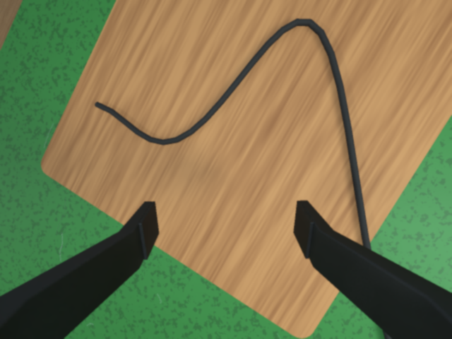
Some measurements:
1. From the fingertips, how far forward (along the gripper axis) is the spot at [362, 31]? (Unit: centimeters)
~8.2 cm
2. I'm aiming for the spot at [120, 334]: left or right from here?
left
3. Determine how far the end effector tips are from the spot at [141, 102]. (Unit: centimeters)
~12.8 cm
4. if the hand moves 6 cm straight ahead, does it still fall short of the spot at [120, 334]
no
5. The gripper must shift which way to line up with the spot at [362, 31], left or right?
right
